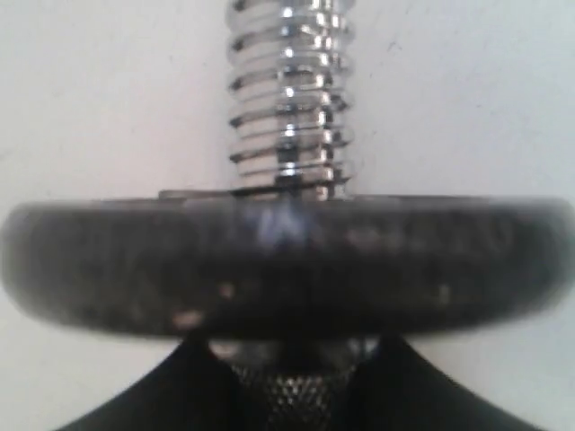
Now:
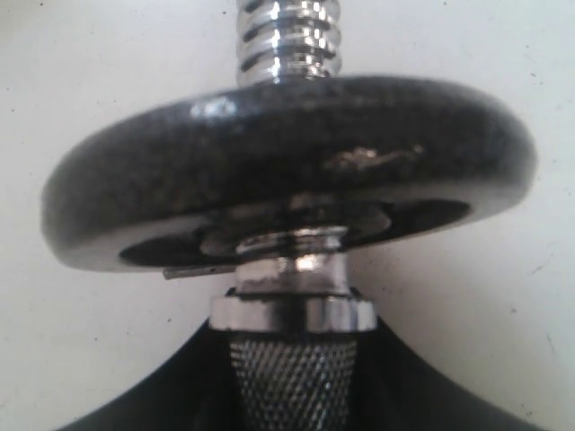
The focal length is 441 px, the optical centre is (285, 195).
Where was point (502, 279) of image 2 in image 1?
[573, 146]
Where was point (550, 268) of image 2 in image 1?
out of view
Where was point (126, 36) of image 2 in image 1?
out of view
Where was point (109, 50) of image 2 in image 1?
out of view
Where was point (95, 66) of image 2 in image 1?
out of view
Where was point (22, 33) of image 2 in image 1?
out of view
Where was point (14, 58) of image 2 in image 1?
out of view
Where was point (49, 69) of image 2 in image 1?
out of view
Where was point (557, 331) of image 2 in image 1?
out of view
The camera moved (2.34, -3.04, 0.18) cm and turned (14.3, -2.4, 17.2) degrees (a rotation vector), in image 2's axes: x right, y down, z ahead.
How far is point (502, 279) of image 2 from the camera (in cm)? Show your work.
In image 1: (573, 146)
Lens distortion: small
Without the rotation = (573, 146) rotated by (-14.3, 2.4, -17.2) degrees = (582, 168)
Parallax in y = 168 − 279 = -111 px
Pixels from centre = 168 − 195 = -27 px
Depth = (focal length × move down − pixels from centre × move ahead) / parallax = (441 × (-3.04) − (-27) × 0.18) / (-111) = (-1340.64 − (-4.86)) / (-111) = -1335.78 / (-111) = 12.0 cm
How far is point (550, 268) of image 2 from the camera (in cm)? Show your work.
In image 1: out of view, so can't triangulate
Depth by eye ≈ 12.3 cm
